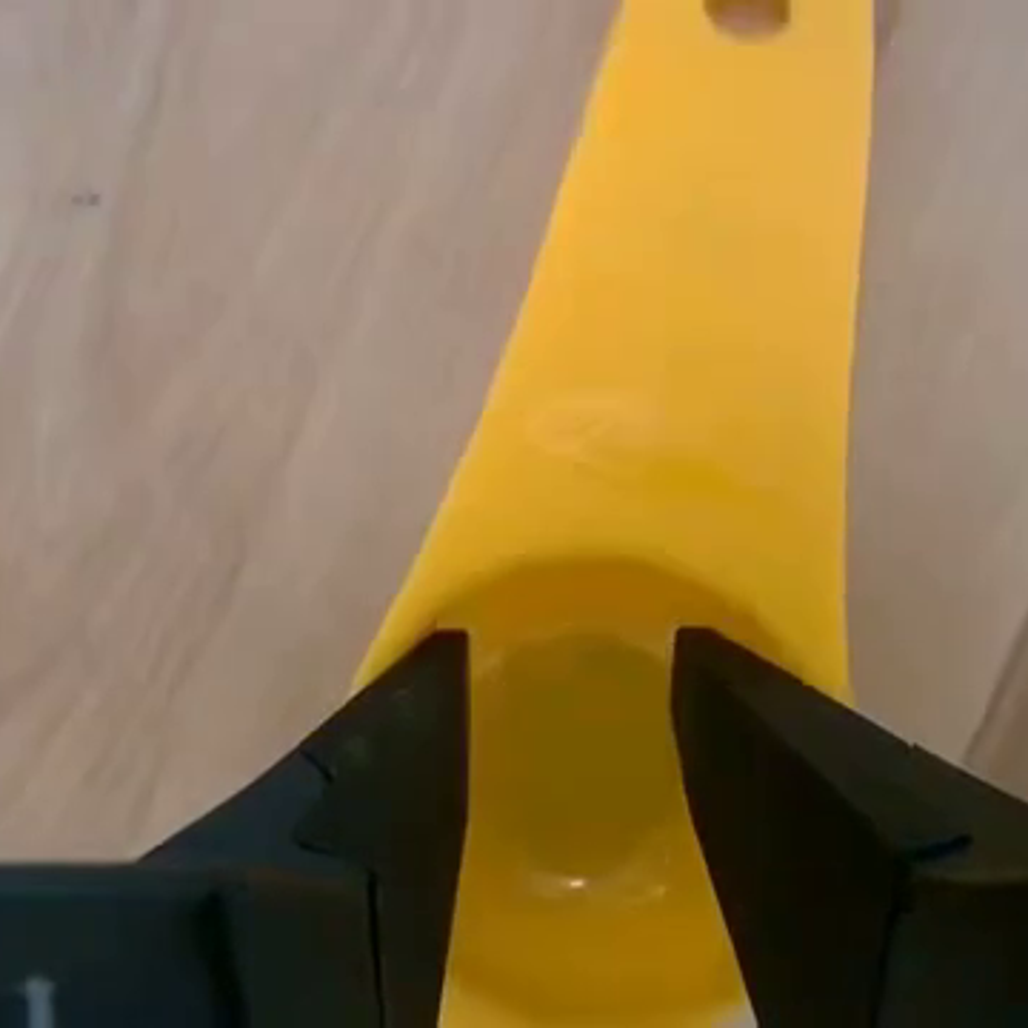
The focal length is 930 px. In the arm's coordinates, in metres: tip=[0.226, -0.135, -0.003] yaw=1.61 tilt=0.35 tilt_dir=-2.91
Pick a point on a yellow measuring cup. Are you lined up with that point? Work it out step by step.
Yellow measuring cup: pixel (638, 518)
Going straight down, the gripper lands at: (575, 674)
Offset right in the picture ≈ 0.008 m
Offset up in the picture ≈ 0.020 m
Picture right, in the arm's axes = (cos(yaw), sin(yaw)) = (cos(1.61), sin(1.61)) = (-0.039, 0.999)
Picture up, in the arm's axes = (-sin(yaw), cos(yaw)) = (-0.999, -0.039)
Move = offset right × picture right + offset up × picture up = 0.008 × (-0.039, 0.999) + 0.020 × (-0.999, -0.039) = (-0.020, 0.007) m
Target = tip + move = (0.226, -0.135) + (-0.020, 0.007) = (0.206, -0.128) m
Distance to move = √((-0.020)² + 0.007²) = 0.021 m
Lined up (within 0.02 m)? 0.021 ≥ 0.02, so no
